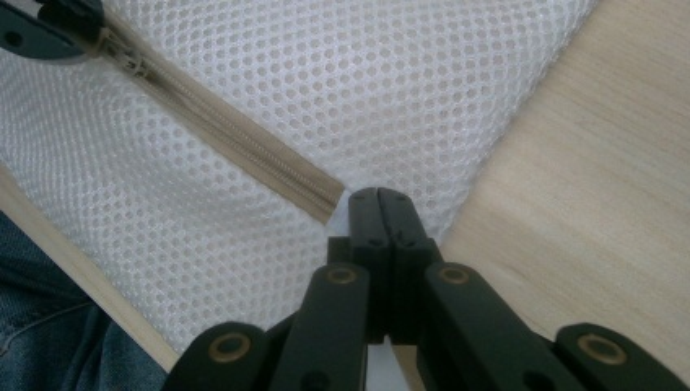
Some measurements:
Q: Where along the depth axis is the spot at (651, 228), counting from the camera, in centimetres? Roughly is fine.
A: around 10 cm
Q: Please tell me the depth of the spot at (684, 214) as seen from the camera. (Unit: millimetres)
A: around 99 mm
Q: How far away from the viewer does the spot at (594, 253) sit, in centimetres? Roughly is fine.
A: around 10 cm
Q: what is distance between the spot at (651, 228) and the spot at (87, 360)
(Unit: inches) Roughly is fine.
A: around 11 in
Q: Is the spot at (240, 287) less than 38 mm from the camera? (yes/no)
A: no
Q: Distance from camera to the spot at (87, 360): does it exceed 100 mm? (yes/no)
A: yes
